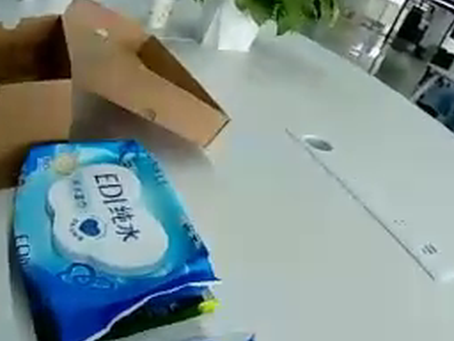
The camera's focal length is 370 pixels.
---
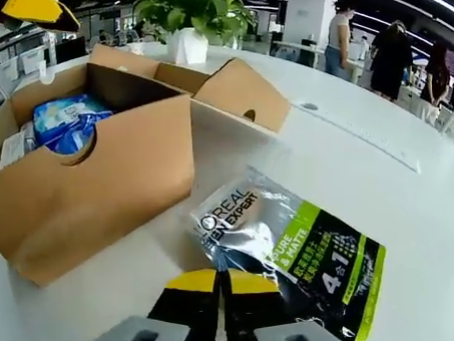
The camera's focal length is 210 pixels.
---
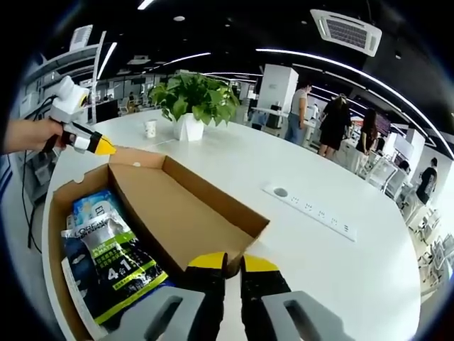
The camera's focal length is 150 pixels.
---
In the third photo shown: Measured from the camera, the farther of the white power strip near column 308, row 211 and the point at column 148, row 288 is the white power strip near column 308, row 211.
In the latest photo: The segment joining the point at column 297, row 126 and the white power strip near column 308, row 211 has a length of 238 centimeters.
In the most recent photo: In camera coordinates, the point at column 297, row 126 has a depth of 228 centimeters.
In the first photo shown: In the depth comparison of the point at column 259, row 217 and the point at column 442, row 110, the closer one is the point at column 259, row 217.
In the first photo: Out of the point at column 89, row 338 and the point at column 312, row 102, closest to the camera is the point at column 89, row 338.
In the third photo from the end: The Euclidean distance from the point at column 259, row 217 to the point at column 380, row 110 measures 57 centimeters.
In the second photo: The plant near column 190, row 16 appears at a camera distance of 49 centimeters.
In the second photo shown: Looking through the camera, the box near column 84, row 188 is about 10 centimeters away.
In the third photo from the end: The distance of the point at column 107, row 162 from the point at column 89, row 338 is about 16 centimeters.
